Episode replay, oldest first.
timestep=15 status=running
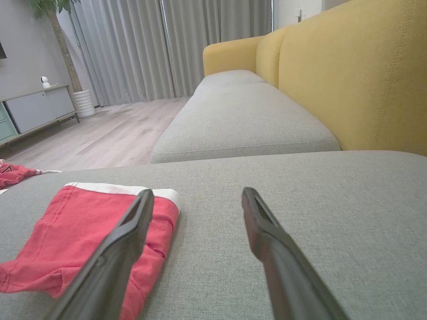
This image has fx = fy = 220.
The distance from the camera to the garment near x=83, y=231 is 229mm.
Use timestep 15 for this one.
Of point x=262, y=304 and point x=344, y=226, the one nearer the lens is point x=262, y=304.
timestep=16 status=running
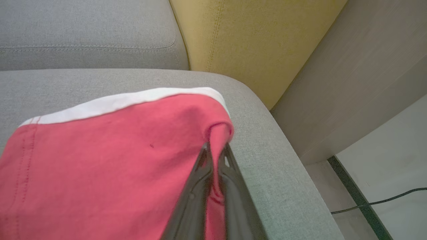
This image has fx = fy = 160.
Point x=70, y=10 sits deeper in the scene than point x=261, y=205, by 185mm.
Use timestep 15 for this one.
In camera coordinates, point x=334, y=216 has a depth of 269mm.
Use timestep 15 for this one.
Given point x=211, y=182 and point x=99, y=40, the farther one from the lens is point x=99, y=40.
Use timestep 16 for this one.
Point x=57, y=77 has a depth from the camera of 230mm.
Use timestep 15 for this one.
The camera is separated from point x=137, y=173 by 436mm.
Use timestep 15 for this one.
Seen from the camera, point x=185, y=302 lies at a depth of 187mm.
